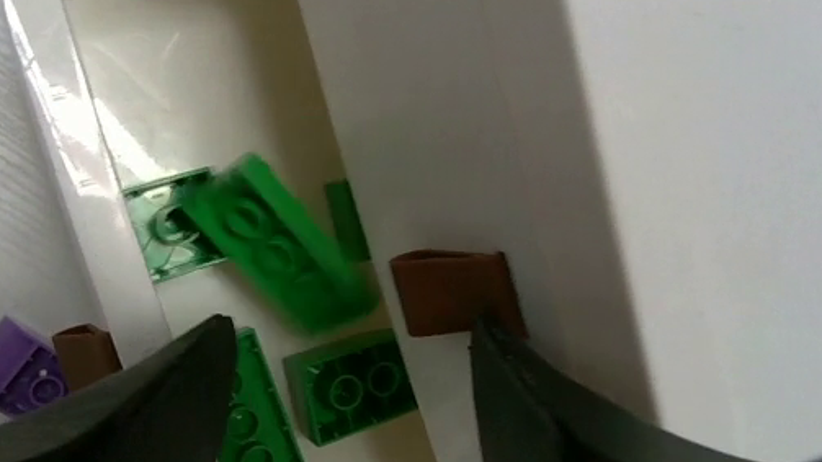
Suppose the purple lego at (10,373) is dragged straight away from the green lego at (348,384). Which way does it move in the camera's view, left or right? left
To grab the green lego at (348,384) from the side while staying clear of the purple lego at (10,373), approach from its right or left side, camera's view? right
